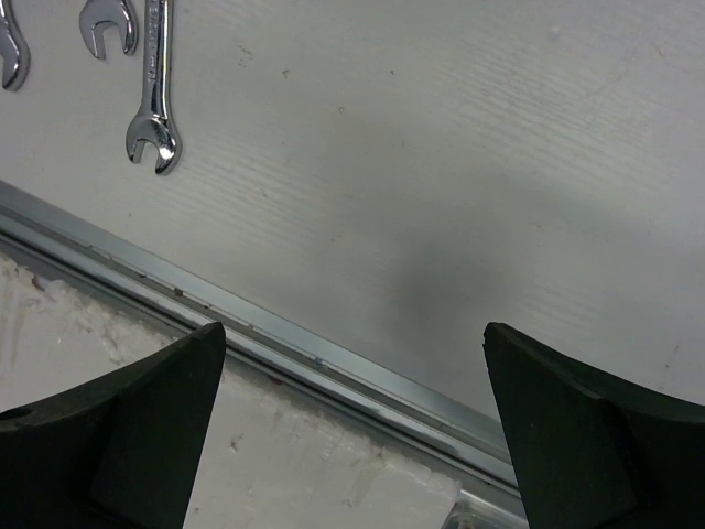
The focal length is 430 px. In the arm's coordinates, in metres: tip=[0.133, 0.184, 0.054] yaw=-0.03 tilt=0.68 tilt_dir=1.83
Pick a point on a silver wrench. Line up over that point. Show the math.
Silver wrench: pixel (99, 15)
Going straight down, the gripper lands at: (383, 289)
Error right in the image ≈ -0.141 m
Error up in the image ≈ 0.133 m
Image right, in the arm's axes = (cos(yaw), sin(yaw)) = (cos(-0.03), sin(-0.03)) = (1.000, -0.030)
Image up, in the arm's axes = (-sin(yaw), cos(yaw)) = (0.030, 1.000)
Move = error right × image right + error up × image up = -0.141 × (1.000, -0.030) + 0.133 × (0.030, 1.000) = (-0.137, 0.137) m
Target = tip + move = (0.133, 0.184) + (-0.137, 0.137) = (-0.004, 0.321) m
Distance to move = √((-0.137)² + 0.137²) = 0.194 m
Lined up before the move (within 0.02 m)? 0.194 ≥ 0.02, so no
